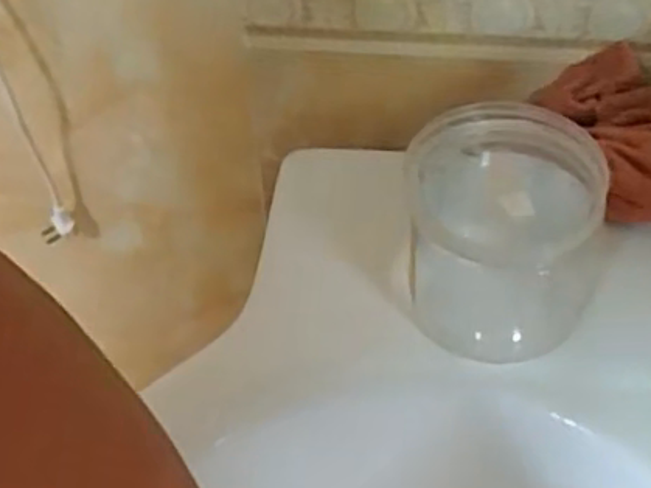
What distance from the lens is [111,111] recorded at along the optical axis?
2.749 ft

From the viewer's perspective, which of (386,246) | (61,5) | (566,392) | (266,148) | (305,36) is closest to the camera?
(566,392)

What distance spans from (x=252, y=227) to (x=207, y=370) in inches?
16.58

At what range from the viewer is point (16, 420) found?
9.51 inches

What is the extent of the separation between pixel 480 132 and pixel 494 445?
17.0 centimetres

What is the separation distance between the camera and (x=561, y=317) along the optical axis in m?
0.520

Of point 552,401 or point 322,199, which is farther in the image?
point 322,199

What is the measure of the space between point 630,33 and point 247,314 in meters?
0.305

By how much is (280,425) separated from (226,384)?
0.039 metres

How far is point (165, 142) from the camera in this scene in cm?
85.6

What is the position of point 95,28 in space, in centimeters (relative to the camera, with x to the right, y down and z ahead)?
(-19.6, -18.4, 76.8)

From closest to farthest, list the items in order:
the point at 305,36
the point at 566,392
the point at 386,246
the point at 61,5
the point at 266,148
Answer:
1. the point at 566,392
2. the point at 386,246
3. the point at 305,36
4. the point at 266,148
5. the point at 61,5

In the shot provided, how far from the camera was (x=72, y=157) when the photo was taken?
0.904 m

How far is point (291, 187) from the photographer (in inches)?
22.94

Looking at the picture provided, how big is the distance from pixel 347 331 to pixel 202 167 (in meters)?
0.396

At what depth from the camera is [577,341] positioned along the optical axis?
50.2cm

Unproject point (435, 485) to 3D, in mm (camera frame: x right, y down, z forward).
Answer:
(60, 132, 489)

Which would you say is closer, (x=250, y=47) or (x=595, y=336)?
(x=595, y=336)

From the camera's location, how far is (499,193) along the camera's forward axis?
1.475ft

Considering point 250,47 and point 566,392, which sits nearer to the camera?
point 566,392

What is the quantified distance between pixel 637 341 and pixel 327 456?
0.186 m

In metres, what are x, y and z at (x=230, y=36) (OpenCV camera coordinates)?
(-0.079, -0.173, 0.748)

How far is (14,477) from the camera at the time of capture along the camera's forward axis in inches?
9.34
